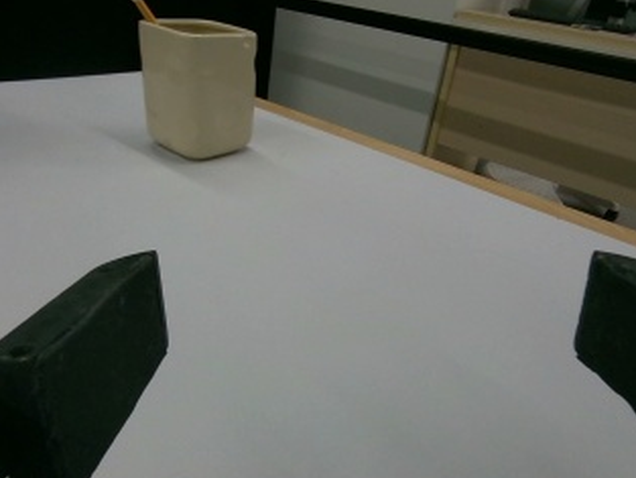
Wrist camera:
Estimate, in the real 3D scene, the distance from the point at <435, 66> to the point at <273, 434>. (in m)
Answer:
1.45
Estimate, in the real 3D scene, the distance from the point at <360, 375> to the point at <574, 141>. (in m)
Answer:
1.34
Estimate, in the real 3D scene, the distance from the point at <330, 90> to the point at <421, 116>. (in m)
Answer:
0.38
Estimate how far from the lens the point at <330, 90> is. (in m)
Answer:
1.67
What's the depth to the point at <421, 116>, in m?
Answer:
1.50
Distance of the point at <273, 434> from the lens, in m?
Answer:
0.17
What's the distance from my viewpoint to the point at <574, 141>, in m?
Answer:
1.27
